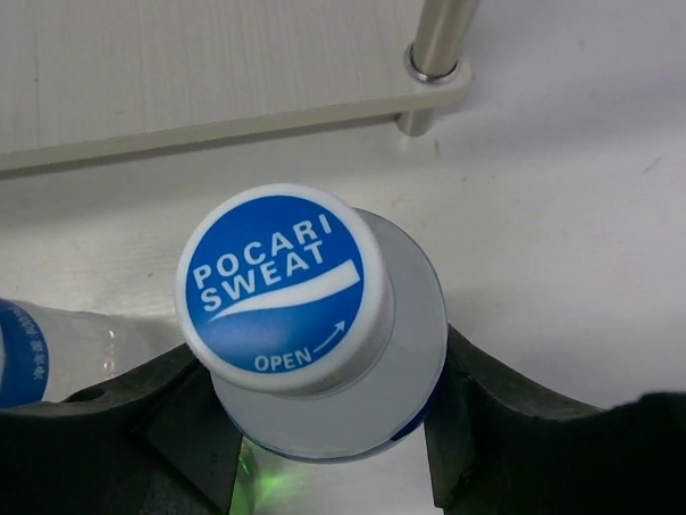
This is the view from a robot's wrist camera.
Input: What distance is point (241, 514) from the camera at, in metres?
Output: It's 0.207 metres away.
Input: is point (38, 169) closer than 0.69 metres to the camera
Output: yes
